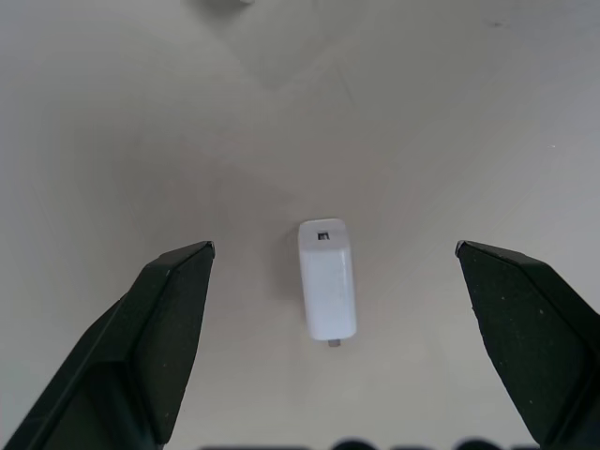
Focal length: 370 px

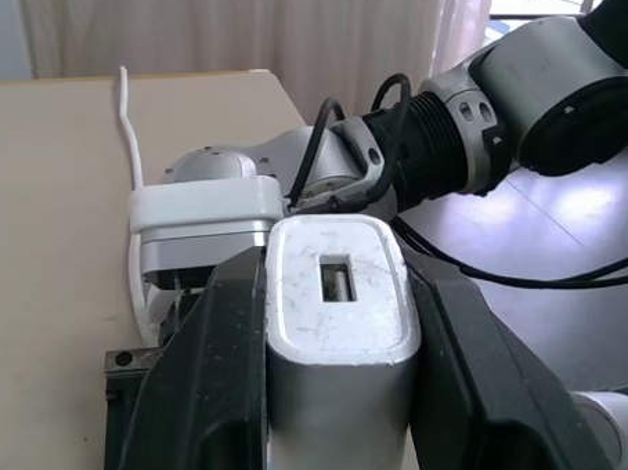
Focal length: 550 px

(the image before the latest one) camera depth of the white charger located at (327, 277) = 16 centimeters.
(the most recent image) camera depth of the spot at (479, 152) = 27 centimeters.
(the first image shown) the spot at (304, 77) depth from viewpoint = 15 centimeters.
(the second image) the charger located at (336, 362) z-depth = 7 centimeters.
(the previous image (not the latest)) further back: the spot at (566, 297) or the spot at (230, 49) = The spot at (230, 49).
